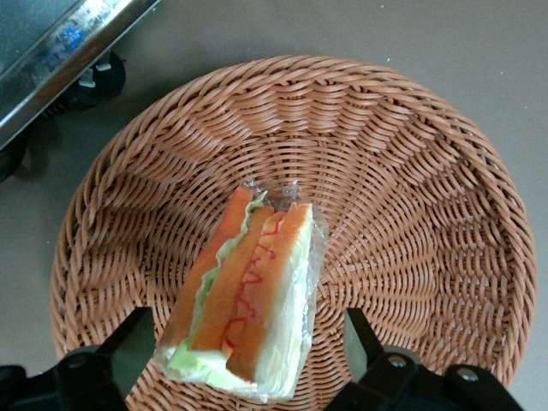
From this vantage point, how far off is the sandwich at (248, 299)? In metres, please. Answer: 0.137
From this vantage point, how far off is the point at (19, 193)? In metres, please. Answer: 0.226
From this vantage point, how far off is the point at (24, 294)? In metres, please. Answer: 0.236
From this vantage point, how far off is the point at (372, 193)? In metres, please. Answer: 0.234
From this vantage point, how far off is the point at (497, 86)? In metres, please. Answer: 0.248
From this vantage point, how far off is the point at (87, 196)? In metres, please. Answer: 0.180
